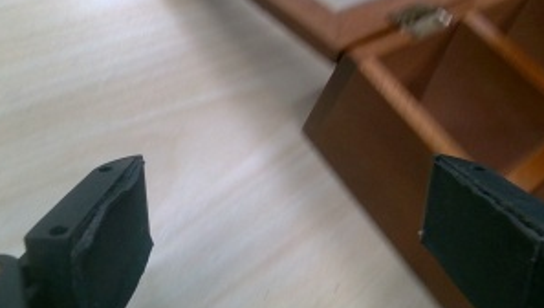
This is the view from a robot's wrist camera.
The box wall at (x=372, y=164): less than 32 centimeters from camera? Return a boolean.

true

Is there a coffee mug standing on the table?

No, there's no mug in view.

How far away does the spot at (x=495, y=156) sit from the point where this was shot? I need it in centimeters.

17.6 centimeters

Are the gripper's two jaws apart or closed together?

The gripper's jaws are wide apart.

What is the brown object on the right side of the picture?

It's a brown wooden box with compartments inside.

